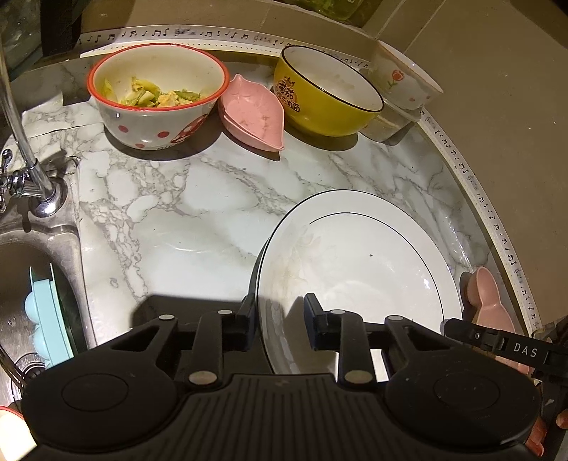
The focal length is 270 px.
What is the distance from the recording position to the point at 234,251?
189mm

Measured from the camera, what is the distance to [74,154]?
169mm

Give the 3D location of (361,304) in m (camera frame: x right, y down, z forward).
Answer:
(0.062, 0.053, 0.196)

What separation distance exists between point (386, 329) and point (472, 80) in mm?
378

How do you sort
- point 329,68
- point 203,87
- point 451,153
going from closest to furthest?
1. point 203,87
2. point 329,68
3. point 451,153

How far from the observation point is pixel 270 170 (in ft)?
0.788

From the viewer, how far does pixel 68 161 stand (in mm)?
167

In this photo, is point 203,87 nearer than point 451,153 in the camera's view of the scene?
Yes

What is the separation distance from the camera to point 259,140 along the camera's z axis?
226mm

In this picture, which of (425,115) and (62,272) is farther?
(425,115)

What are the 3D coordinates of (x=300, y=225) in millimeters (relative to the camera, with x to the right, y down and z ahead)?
(13, -7, 182)

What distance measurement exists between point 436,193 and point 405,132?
106mm

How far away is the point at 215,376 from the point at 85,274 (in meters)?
0.135

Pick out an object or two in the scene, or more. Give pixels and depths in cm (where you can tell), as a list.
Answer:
- large white plate [359,262]: 20.7 cm
- plastic tub [387,122]: 32.1 cm
- yellow bowl [327,95]: 21.2 cm
- pink leaf dish [254,113]: 24.1 cm
- tap [38,191]
- marble counter [170,220]: 18.1 cm

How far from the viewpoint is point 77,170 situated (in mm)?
167

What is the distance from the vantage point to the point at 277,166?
246 mm

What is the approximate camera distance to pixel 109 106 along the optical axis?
13.4 centimetres

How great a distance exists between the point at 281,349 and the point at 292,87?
22.1cm
